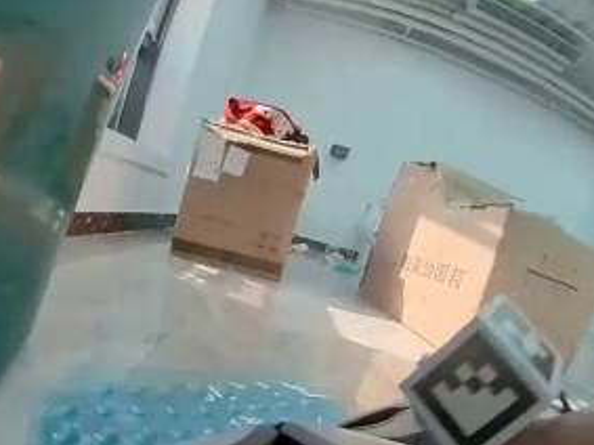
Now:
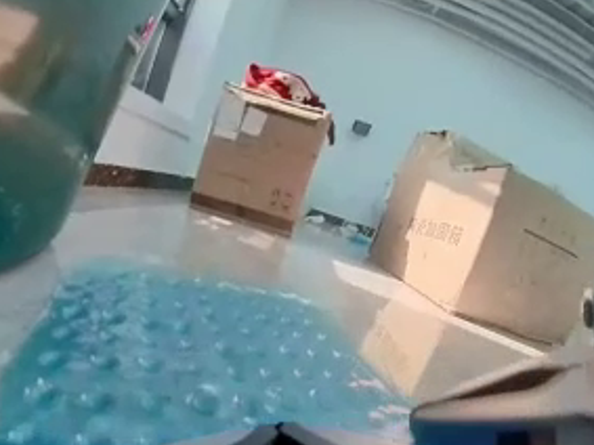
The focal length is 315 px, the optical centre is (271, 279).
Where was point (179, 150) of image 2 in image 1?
[157, 187]
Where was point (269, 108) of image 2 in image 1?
[252, 146]
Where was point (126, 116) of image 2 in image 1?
[101, 160]
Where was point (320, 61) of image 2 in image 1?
[295, 87]
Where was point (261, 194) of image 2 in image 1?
[247, 237]
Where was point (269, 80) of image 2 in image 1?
[249, 115]
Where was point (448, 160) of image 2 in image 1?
[440, 194]
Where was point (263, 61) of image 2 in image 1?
[241, 94]
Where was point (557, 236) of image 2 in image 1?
[558, 271]
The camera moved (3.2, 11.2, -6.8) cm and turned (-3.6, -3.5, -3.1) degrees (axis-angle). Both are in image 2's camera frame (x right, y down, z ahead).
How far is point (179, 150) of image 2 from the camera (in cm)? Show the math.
In image 1: (157, 187)
Lens distortion: too large to triangulate
Estimated depth ~ 174.5 cm
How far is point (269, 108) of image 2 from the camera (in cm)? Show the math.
In image 1: (252, 146)
Lens distortion: too large to triangulate
Estimated depth ~ 117.7 cm
